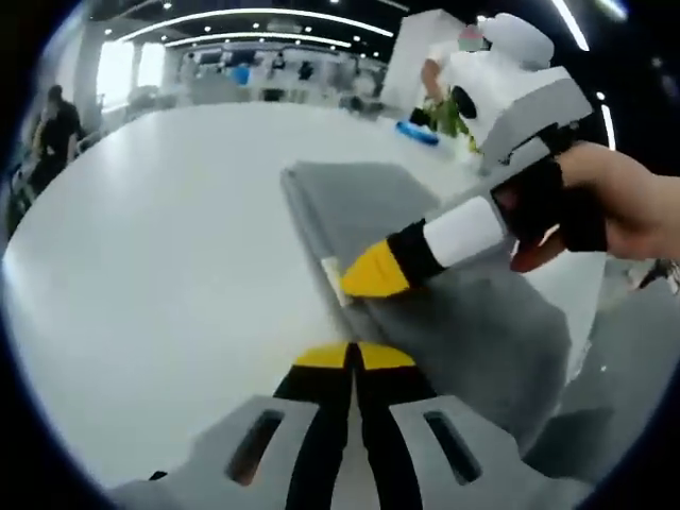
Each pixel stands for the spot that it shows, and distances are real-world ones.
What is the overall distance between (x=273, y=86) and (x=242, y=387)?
316.7cm

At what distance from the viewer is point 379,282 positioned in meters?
0.122

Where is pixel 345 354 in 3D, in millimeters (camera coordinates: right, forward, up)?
(-1, 98, -49)

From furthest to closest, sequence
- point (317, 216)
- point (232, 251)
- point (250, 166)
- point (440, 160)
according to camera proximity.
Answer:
point (440, 160) > point (250, 166) > point (317, 216) > point (232, 251)

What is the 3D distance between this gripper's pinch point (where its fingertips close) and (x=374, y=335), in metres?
0.025

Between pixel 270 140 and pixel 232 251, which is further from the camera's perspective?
pixel 270 140

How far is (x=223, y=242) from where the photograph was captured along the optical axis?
6.59 inches

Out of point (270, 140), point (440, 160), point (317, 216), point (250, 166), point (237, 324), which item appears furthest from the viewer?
point (440, 160)

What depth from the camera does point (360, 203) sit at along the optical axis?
236 mm

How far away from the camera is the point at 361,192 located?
25.3cm

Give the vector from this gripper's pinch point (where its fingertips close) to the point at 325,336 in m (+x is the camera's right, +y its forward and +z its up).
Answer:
(-0.011, 0.006, -0.002)

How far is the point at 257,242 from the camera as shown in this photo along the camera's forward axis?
0.177 m

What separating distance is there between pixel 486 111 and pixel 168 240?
0.245 m

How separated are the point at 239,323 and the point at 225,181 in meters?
0.193

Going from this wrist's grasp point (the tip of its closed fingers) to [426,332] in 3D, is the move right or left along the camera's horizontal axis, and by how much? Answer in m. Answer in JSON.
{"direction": "right", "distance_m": 0.056}

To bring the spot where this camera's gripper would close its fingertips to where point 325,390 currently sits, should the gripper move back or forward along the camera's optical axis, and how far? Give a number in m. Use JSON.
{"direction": "back", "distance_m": 0.055}

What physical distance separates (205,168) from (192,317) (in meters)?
0.234

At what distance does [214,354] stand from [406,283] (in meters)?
0.115

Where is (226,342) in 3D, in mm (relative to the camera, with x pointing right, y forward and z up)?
(-71, 111, -54)

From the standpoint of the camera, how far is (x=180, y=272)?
134mm

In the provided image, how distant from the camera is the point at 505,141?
0.082 meters

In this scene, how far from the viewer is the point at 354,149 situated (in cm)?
42.9

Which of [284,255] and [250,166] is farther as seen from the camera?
[250,166]

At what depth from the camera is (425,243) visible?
98 millimetres

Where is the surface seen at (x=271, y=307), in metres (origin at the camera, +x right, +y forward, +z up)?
(-0.049, 0.137, -0.037)

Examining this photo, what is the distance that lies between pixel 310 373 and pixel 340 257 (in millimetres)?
104
